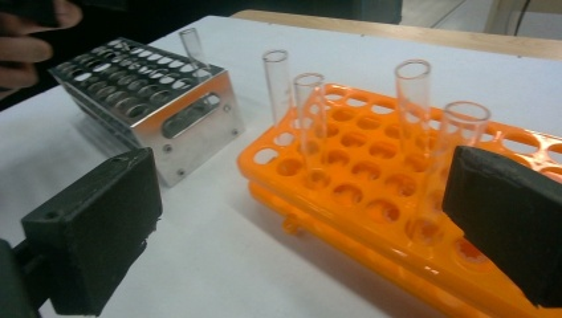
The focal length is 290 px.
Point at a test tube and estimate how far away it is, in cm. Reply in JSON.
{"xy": [412, 70], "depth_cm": 13.6}
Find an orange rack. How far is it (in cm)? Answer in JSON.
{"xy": [354, 212], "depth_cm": 16.0}
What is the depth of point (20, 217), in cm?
27.8
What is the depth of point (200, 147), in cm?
28.0
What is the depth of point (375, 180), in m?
0.17
